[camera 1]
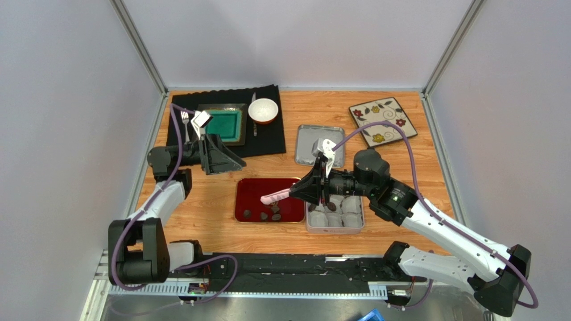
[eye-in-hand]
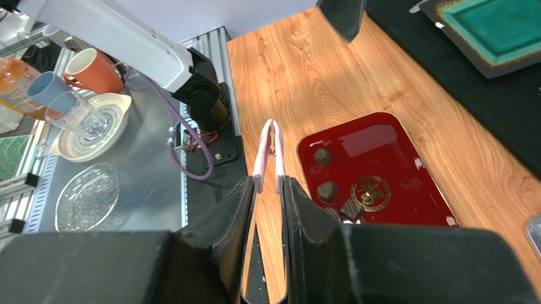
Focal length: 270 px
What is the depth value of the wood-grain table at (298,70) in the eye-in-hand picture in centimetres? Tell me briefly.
Its depth is about 55.8 centimetres.
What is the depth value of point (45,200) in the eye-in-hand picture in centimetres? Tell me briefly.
Maybe 59.5 centimetres.
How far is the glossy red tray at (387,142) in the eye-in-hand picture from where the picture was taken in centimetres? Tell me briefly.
Estimated at 42.5 centimetres.
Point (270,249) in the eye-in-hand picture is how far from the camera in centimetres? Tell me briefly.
40.3 centimetres from the camera.
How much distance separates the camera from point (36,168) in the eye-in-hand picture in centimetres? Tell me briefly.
Estimated at 65.7 centimetres.
